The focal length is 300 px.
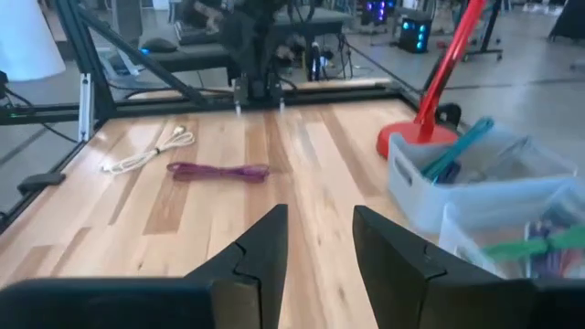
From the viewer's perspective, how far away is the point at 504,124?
104.82 inches

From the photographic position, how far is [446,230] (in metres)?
0.30

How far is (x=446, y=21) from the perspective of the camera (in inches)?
199.01

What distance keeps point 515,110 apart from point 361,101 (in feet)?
9.74

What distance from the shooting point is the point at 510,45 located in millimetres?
5036

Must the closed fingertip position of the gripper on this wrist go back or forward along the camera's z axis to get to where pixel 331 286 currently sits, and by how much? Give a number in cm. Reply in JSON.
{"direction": "forward", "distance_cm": 20.9}

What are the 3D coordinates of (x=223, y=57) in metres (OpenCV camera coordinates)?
(-0.230, -0.366, 0.991)

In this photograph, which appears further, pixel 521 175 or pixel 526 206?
pixel 521 175

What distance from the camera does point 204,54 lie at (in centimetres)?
96.6

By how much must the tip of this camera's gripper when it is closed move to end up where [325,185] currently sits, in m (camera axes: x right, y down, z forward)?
(0.041, 0.011, 0.360)

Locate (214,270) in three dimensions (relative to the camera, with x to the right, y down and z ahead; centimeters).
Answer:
(-1.6, 2.1, 6.2)

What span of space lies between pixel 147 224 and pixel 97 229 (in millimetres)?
63

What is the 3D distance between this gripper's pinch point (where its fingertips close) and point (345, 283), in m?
0.24

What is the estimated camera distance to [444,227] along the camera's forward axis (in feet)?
1.00

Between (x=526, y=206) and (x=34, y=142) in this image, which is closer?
(x=526, y=206)

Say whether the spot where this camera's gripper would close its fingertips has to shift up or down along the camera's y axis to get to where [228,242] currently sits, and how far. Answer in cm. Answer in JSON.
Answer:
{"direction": "down", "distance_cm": 7.5}

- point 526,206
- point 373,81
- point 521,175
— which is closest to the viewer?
point 526,206

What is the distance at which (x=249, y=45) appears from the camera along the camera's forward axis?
440 millimetres

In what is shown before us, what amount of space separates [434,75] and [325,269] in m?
0.38

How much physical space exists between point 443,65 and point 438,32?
541.2 centimetres

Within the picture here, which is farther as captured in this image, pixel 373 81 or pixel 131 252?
pixel 373 81

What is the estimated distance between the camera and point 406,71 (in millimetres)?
3813

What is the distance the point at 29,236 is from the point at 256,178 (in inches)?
12.07

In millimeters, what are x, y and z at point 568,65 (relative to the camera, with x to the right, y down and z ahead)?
(3795, -1407, 4114)

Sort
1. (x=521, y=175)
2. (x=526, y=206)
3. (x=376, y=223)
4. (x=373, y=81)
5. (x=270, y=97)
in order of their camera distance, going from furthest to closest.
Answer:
(x=373, y=81)
(x=270, y=97)
(x=521, y=175)
(x=526, y=206)
(x=376, y=223)

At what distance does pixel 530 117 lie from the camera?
2767mm
